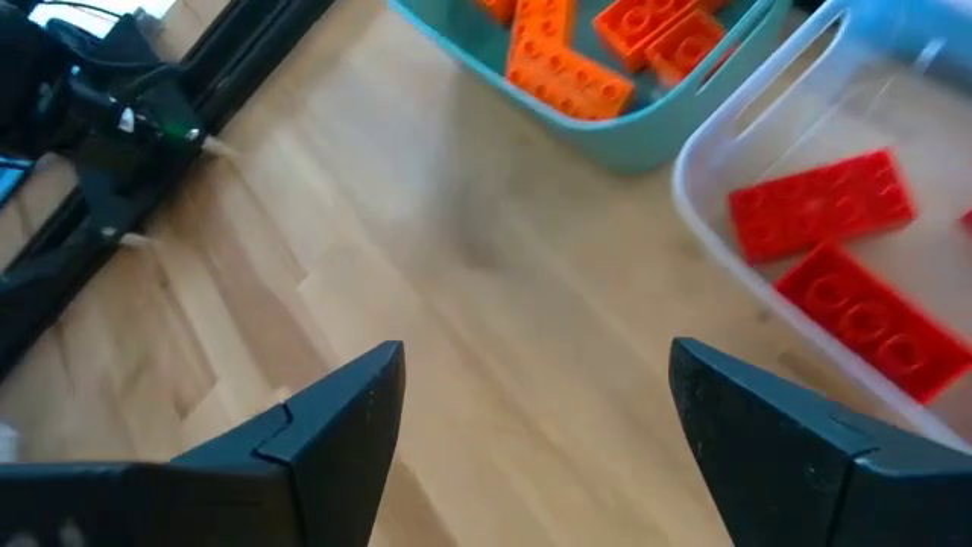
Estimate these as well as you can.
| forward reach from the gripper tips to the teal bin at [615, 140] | 4.6 in |
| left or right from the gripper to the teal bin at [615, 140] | right |
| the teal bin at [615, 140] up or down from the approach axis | up |
